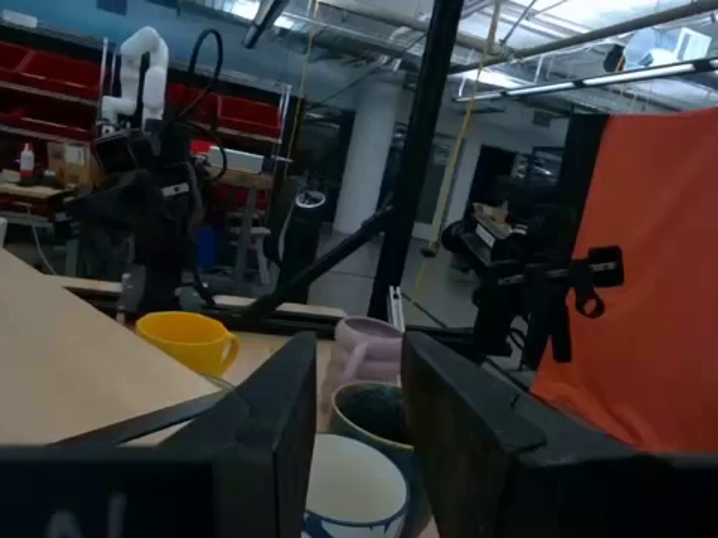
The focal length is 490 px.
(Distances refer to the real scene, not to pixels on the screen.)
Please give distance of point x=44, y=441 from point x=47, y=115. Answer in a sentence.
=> The vector from point x=44, y=441 to point x=47, y=115 has a length of 418.1 cm.
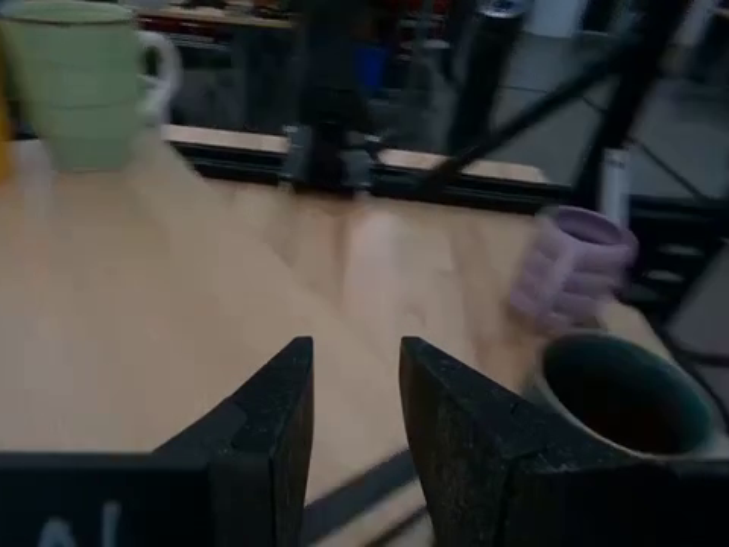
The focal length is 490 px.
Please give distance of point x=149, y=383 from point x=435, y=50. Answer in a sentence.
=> The vector from point x=149, y=383 to point x=435, y=50 has a length of 301.8 cm.
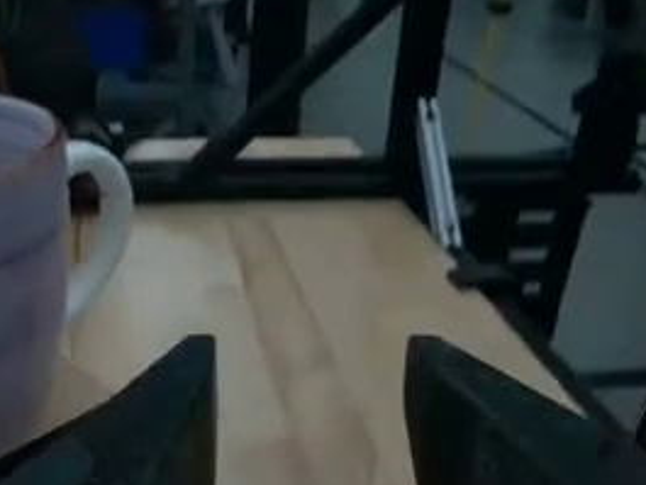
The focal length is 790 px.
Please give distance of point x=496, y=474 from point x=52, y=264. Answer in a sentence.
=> The vector from point x=496, y=474 to point x=52, y=264 has a length of 16.8 cm.
